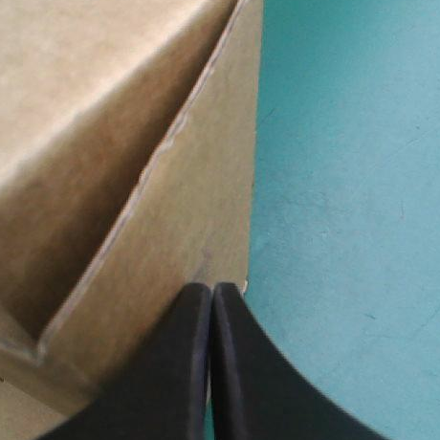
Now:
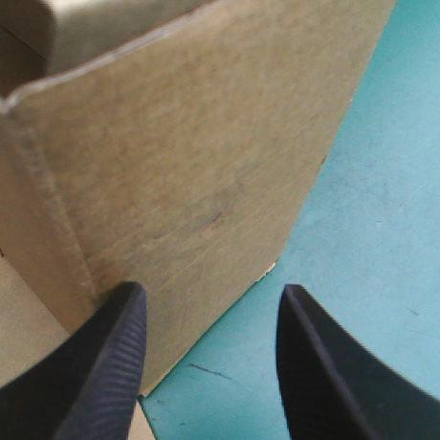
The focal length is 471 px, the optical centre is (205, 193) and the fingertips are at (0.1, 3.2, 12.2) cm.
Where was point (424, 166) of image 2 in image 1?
[358, 168]
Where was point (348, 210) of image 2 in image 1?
[294, 227]
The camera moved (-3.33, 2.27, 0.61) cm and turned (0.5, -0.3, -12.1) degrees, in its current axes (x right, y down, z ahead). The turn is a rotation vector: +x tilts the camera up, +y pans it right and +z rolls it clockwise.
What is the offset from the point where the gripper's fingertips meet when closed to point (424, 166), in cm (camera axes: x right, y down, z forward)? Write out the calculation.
In image 1: (358, 168)
Lens distortion: small
Without the rotation = (358, 168) rotated by (-0.5, 0.3, 12.1) degrees = (362, 205)
Disparity in x = 362 − 424 = -62 px
Pixels from centre = 362 − 205 = 157 px
Depth = (focal length × move right − pixels from centre × move ahead) ÷ disparity = (471 × (-3.33) − 157 × 0.61) ÷ (-62) = (-1568.43 − 95.77) ÷ (-62) = -1664.2 ÷ (-62) = 26.8 cm
Right of the camera = (x − centre x) × depth ÷ focal length = (424 − 205) × 26.8 ÷ 471 = 12.5 cm
Down from the camera = (y − centre y) × depth ÷ focal length = (166 − 193) × 26.8 ÷ 471 = -1.5 cm
Offset = (right, down, depth) − fingertips = (12.5, -1.5, 26.8) − (0.1, 3.2, 12.2) = (12.4, -4.7, 14.6) cm
If I closed now, would that point be between the fingertips? no
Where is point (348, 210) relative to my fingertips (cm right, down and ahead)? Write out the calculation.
In image 1: (294, 227)
Lens distortion: small
Without the rotation = (294, 227) rotated by (-0.5, 0.3, 12.1) degrees = (287, 249)
Disparity in x = 287 − 348 = -61 px
Pixels from centre = 287 − 205 = 82 px
Depth = (focal length × move right − pixels from centre × move ahead) ÷ disparity = (471 × (-3.33) − 82 × 0.61) ÷ (-61) = (-1568.43 − 50.02) ÷ (-61) = -1618.45 ÷ (-61) = 26.5 cm
Right of the camera = (x − centre x) × depth ÷ focal length = (348 − 205) × 26.5 ÷ 471 = 8.0 cm
Down from the camera = (y − centre y) × depth ÷ focal length = (210 − 193) × 26.5 ÷ 471 = 1.0 cm
Offset = (right, down, depth) − fingertips = (8.0, 1.0, 26.5) − (0.1, 3.2, 12.2) = (7.9, -2.2, 14.3) cm
If I closed now, would that point be between the fingertips? no
